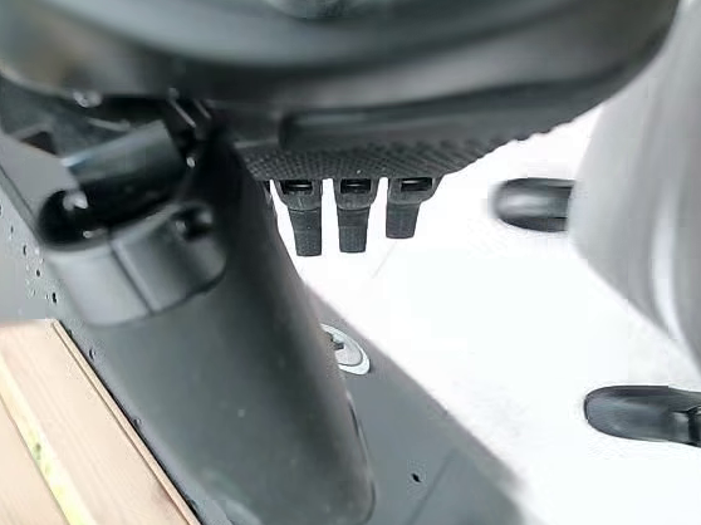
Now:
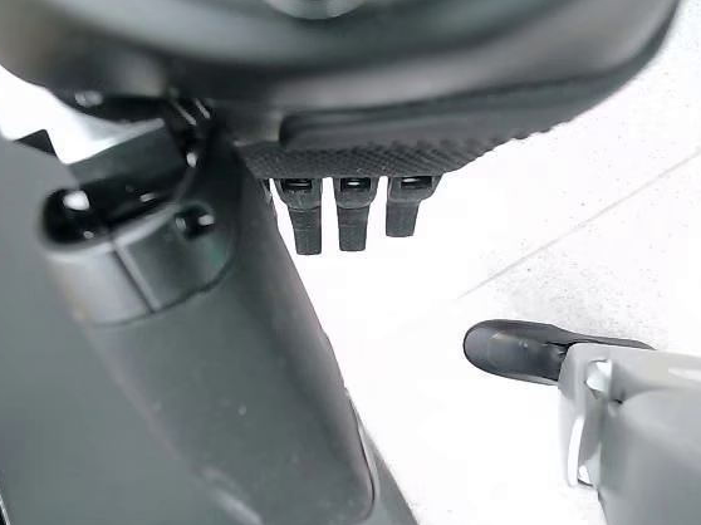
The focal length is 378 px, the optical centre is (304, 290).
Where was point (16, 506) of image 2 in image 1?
hidden
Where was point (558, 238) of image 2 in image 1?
hidden
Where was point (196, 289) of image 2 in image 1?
on the gripper
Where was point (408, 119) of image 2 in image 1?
on the gripper
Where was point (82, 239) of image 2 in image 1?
on the gripper
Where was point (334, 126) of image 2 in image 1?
on the gripper
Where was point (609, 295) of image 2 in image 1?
[489, 171]
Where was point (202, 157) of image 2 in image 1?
on the gripper
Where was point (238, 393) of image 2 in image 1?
on the gripper
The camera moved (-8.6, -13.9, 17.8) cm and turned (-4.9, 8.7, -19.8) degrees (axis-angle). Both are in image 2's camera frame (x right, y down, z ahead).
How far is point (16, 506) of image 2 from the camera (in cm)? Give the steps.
Same point in image 1: hidden, so can't triangulate
Depth ≈ 20.1 cm
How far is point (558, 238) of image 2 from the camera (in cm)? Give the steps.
Same point in image 1: hidden, so can't triangulate
Depth ≈ 41.5 cm
